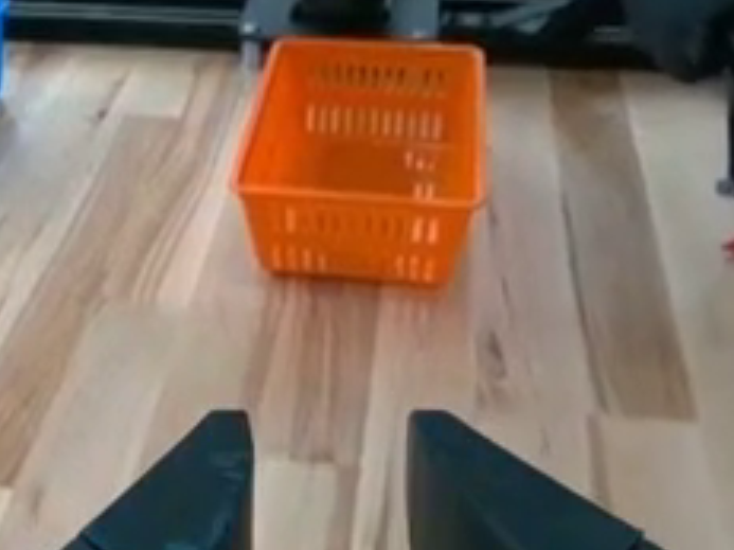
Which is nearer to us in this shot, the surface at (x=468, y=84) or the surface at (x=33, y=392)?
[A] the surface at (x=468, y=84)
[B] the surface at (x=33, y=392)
B
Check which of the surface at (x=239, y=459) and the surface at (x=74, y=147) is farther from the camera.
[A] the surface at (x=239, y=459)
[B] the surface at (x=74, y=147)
B
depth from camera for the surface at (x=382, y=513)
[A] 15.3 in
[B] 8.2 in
A
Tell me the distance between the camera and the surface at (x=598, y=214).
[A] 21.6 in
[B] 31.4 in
A
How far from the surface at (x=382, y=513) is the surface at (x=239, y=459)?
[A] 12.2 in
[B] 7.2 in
A
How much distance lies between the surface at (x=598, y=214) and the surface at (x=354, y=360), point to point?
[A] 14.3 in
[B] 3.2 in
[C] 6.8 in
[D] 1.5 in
C
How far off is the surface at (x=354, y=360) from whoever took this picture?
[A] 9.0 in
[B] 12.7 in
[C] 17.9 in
C
